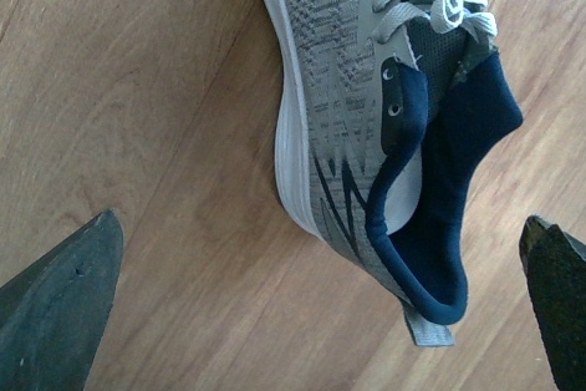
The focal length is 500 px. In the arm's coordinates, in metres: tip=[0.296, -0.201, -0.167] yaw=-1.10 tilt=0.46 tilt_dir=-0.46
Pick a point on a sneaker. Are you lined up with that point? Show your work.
Sneaker: at (396, 95)
Spot straight below the gripper: (157, 78)
Error right in the image ≈ 0.071 m
Error up in the image ≈ 0.010 m (as if seen from straight overhead; perspective puts the point's pixel below the landing spot)
Image right, in the arm's axes = (cos(yaw), sin(yaw)) = (cos(-1.10), sin(-1.10)) = (0.454, -0.891)
Image up, in the arm's axes = (-sin(yaw), cos(yaw)) = (0.891, 0.454)
Move = error right × image right + error up × image up = 0.071 × (0.454, -0.891) + 0.010 × (0.891, 0.454) = (0.041, -0.059) m
Target = tip + move = (0.296, -0.201) + (0.041, -0.059) = (0.337, -0.260) m
Length of the move = √(0.041² + (-0.059)²) = 0.072 m
Lined up (within 0.02 m)? 0.072 ≥ 0.02, so no
